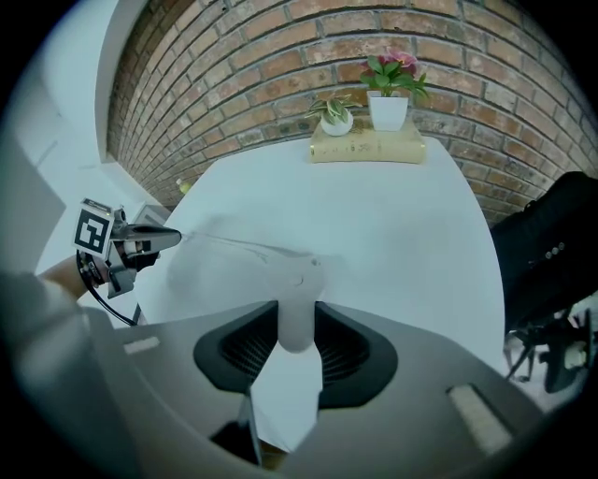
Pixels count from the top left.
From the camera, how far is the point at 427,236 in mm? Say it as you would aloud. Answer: One hundred thirty-nine millimetres
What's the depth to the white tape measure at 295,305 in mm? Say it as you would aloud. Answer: One hundred eight millimetres
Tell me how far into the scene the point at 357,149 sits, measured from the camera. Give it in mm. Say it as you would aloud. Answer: Two hundred twenty-five millimetres
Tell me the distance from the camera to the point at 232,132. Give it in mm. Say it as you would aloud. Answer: Four hundred eleven millimetres
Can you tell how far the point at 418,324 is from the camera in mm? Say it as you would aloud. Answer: One hundred one millimetres
